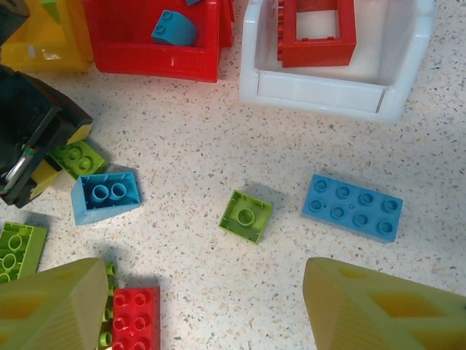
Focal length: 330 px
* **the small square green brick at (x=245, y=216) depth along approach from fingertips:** 13.3 cm
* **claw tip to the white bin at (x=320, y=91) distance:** 19.5 cm
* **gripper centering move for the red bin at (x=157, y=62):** 4.0 cm left; 1.6 cm up
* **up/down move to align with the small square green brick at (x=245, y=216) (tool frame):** 8.1 cm down
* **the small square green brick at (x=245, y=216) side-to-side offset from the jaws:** 3.3 cm right
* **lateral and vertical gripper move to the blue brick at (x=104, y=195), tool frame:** 8.3 cm left; 8.4 cm down
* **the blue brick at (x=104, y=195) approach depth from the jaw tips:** 16.5 cm
